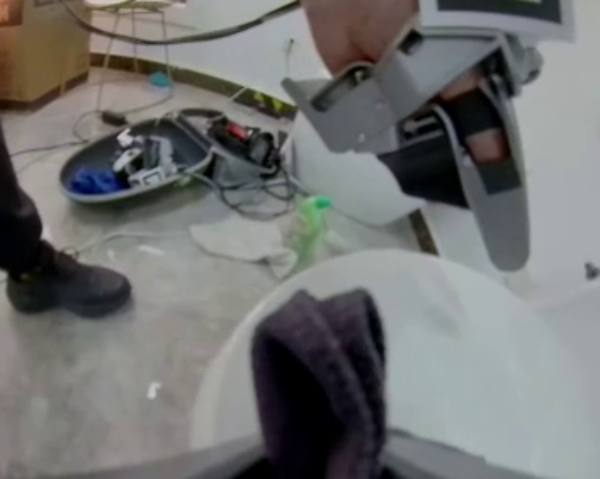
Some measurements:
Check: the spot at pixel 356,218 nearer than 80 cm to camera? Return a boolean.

false

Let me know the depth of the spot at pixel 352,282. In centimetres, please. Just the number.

19.8

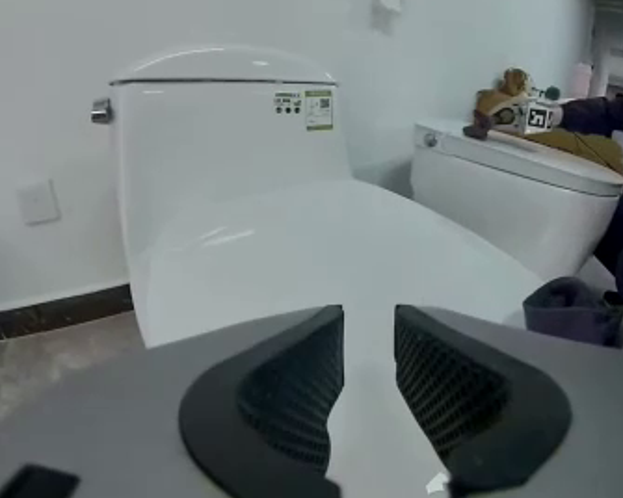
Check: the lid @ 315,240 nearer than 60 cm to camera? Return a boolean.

true

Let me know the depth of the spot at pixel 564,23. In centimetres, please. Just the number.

126.4

